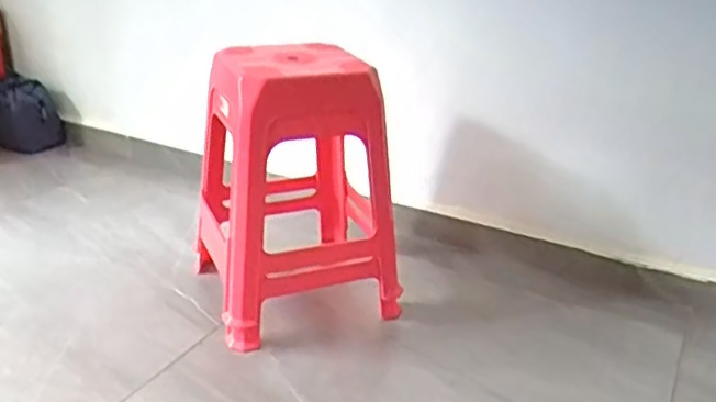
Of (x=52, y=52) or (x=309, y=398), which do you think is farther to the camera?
(x=52, y=52)

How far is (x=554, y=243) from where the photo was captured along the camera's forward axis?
5.378 ft

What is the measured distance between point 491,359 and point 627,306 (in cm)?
40.7

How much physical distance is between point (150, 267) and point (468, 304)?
2.411 feet

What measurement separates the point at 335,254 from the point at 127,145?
3.985ft

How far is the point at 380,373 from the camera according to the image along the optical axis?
125.3 centimetres

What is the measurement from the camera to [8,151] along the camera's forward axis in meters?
2.429

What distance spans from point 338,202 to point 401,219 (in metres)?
0.207

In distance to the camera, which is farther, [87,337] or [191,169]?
[191,169]

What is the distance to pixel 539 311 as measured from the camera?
4.953 ft

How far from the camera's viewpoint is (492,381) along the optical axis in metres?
1.242

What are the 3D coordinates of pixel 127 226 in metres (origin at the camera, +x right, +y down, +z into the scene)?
(-0.599, 0.067, 1.819)

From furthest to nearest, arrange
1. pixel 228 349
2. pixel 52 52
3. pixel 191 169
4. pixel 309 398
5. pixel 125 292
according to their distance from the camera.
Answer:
pixel 52 52 → pixel 191 169 → pixel 125 292 → pixel 228 349 → pixel 309 398

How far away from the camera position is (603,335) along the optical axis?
1.464 m

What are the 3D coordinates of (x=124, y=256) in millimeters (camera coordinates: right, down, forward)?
(-557, 132, 1668)

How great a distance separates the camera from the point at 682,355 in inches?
57.15

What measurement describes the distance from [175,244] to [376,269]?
0.586 metres

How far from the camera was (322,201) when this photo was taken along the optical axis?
65.56 inches

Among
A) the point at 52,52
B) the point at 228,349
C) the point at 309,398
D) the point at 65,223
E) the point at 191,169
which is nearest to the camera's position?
the point at 309,398

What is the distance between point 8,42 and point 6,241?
3.560ft

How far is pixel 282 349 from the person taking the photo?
1.343 meters

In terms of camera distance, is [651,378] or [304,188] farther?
[304,188]

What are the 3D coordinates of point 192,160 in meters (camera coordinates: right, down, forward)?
(-0.508, -0.123, 2.146)
